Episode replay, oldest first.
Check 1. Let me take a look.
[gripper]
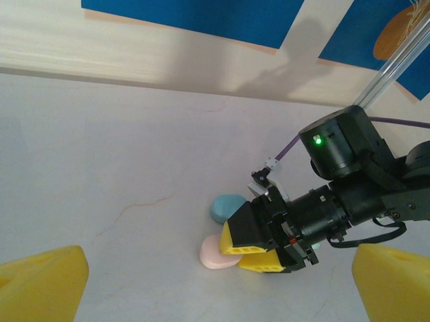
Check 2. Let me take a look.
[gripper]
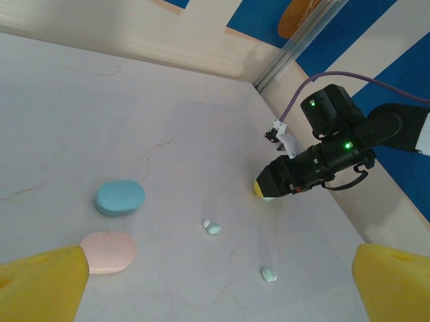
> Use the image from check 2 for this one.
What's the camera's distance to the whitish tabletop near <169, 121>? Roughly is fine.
I'd estimate 50 centimeters.
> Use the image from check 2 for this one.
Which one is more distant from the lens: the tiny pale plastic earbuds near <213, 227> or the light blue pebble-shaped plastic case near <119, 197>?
Looks like the tiny pale plastic earbuds.
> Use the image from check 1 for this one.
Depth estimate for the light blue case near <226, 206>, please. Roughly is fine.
39 centimeters, roughly.
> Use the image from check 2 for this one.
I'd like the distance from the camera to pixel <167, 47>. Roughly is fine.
60 centimeters or so.
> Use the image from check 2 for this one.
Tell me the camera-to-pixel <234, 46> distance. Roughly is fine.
Close to 70 centimeters.
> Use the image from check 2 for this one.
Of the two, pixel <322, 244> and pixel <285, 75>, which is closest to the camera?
Pixel <322, 244> is the nearer one.
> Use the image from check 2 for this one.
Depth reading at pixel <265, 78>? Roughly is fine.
It's 87 centimeters away.
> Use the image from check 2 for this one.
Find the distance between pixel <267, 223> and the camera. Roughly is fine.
Close to 48 centimeters.
